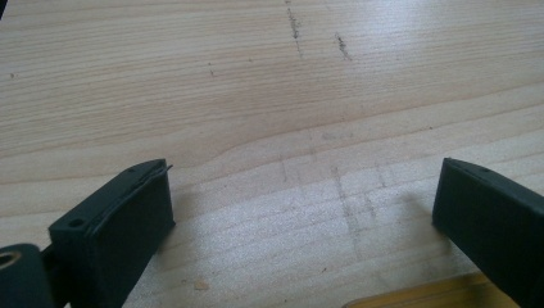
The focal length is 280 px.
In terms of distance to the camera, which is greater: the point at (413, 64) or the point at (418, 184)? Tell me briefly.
I'd go with the point at (413, 64).

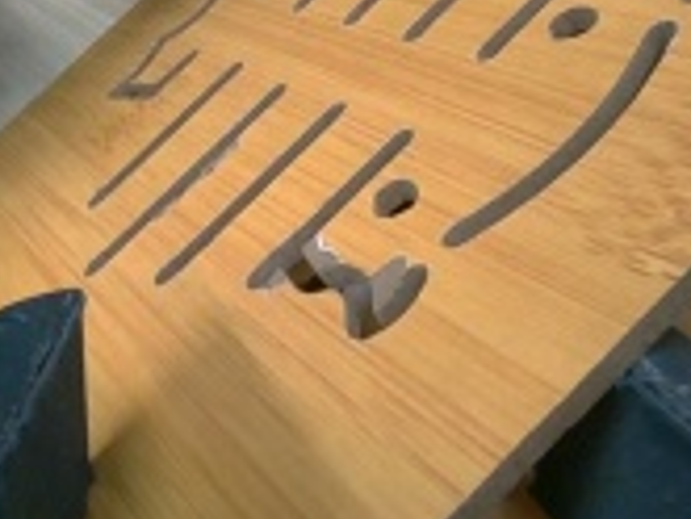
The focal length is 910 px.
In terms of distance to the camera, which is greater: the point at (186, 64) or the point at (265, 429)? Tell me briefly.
I'd go with the point at (186, 64).

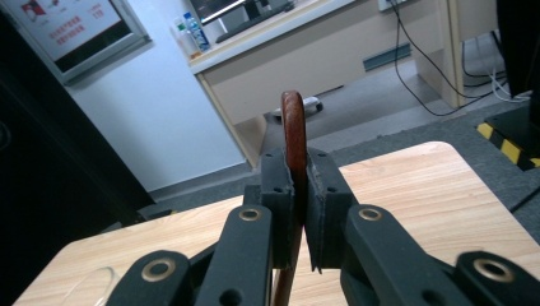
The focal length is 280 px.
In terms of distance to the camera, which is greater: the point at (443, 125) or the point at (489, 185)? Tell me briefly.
I'd go with the point at (443, 125).

